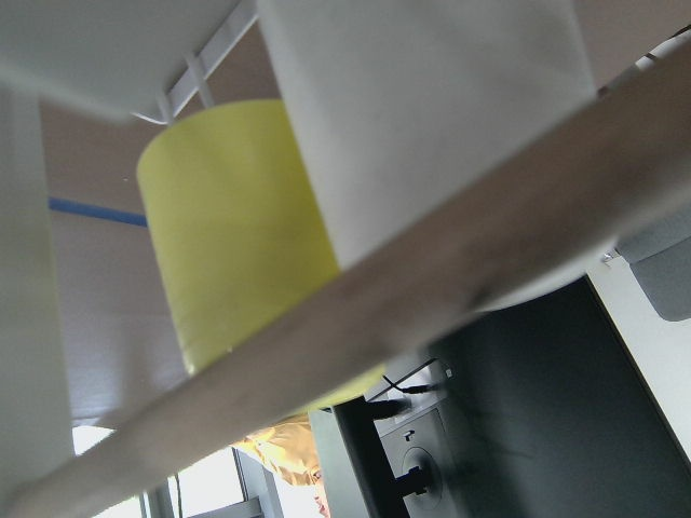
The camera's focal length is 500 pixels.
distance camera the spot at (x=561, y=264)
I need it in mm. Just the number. 67
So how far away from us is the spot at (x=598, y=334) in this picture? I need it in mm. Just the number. 412
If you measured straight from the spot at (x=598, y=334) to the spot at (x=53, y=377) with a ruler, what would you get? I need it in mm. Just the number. 401
